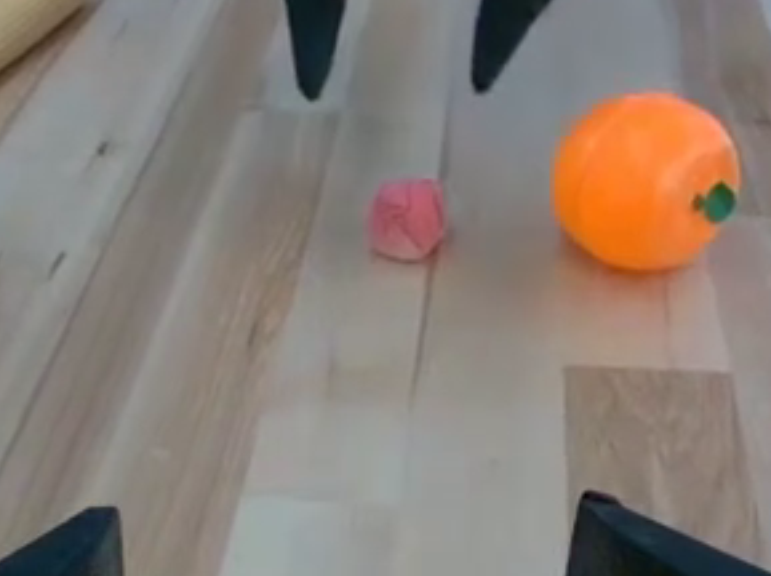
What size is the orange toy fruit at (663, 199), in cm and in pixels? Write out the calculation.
True span ≈ 5.3 cm
Opposite edges: (586, 121), (706, 242)
Apparent span = √((706 − 586)² + (242 − 121)²) = 170 px
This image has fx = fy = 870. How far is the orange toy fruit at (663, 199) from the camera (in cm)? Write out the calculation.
Distance = focal length × true span ÷ apparent span = 870 × 5.3 ÷ 170 = 27.1 cm
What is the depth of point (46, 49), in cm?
46.7
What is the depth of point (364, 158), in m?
0.36
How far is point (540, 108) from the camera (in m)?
0.36
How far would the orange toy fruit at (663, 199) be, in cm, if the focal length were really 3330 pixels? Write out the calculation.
Distance = focal length × true span ÷ apparent span = 3330 × 5.3 ÷ 170 = 103.8 cm
